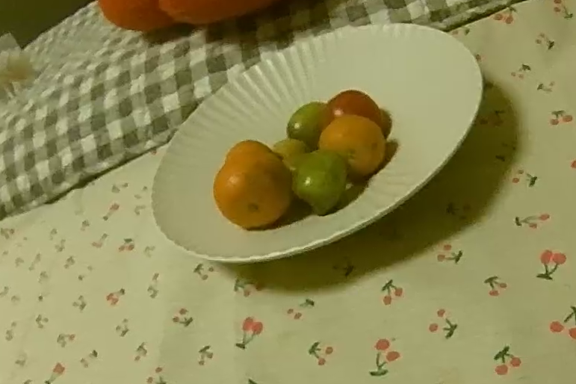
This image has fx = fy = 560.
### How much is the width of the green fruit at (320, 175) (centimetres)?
2.8 centimetres

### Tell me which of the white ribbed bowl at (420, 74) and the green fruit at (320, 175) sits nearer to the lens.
the green fruit

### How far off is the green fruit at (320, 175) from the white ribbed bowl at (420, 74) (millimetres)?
106 millimetres

